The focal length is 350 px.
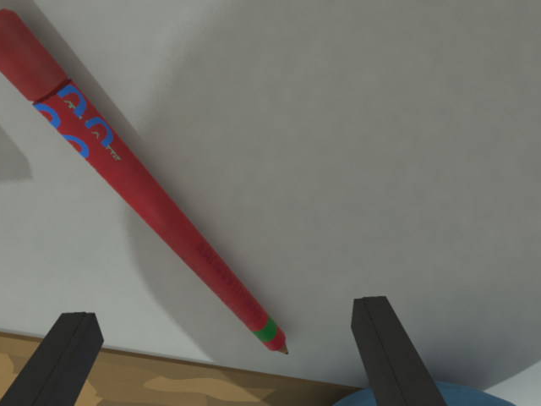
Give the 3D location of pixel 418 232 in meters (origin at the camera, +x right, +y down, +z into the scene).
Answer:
(0.046, 0.009, 0.110)

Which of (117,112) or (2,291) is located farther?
(2,291)

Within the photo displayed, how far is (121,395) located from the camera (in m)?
0.172

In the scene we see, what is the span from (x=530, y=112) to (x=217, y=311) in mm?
113

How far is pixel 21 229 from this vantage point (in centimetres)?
9.7

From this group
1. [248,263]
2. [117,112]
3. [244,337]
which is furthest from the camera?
[244,337]

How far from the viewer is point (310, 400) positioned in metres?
0.195

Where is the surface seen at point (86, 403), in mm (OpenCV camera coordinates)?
(-92, 100, 175)

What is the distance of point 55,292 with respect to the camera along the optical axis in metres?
0.116

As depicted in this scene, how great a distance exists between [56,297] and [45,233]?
1.26 inches

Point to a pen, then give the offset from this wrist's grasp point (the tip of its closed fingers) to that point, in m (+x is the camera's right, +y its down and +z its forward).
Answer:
(113, 161), offset (-0.021, -0.042, -0.024)

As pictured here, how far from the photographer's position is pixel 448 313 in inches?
5.72

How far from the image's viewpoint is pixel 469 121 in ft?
0.277

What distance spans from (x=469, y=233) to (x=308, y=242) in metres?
0.052

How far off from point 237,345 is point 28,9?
0.438ft

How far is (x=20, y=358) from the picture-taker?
140mm

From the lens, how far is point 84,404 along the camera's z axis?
0.176 metres
